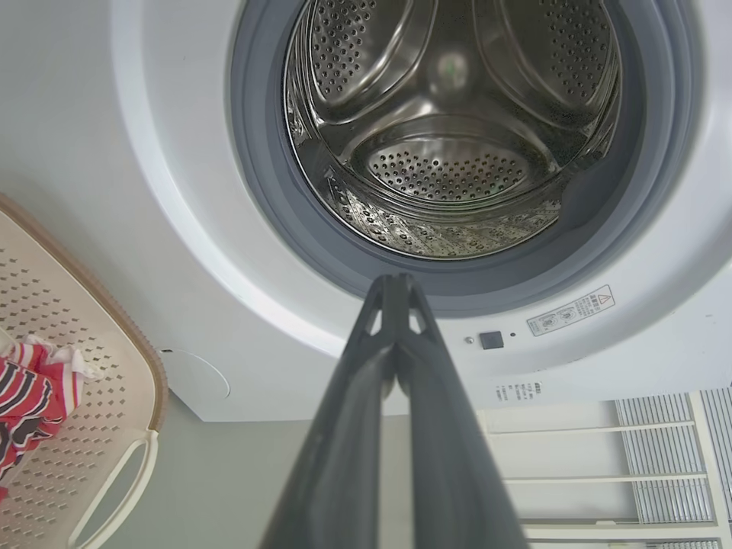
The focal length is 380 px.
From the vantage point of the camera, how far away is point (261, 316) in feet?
1.353

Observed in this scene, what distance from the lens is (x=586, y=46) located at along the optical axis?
49.1 cm

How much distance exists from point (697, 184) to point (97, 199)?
50.6cm

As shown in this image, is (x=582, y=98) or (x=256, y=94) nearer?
(x=256, y=94)

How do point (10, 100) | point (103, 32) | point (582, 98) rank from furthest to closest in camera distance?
point (582, 98) > point (10, 100) > point (103, 32)

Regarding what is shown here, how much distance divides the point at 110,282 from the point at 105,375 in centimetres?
10.0

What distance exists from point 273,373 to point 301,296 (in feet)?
0.401

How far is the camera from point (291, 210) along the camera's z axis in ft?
1.149

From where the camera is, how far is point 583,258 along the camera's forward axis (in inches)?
12.11

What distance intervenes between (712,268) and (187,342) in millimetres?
538

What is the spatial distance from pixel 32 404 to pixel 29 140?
8.91 inches

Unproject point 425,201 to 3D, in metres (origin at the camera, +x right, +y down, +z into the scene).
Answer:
(0.116, -0.144, 0.730)

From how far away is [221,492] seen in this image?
637mm

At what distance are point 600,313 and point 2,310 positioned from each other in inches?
23.16

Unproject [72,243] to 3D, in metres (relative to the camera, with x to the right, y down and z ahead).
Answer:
(-0.304, -0.032, 0.407)

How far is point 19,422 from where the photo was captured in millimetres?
326

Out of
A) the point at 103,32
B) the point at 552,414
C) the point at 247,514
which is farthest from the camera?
the point at 552,414

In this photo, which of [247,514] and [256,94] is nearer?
[256,94]

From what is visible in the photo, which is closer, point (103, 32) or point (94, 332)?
point (103, 32)

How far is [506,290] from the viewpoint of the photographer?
0.347m

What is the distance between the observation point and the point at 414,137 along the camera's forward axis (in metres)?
0.655

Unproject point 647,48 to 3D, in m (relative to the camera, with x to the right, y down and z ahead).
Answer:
(0.177, -0.143, 0.211)

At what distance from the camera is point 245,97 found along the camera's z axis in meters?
0.294
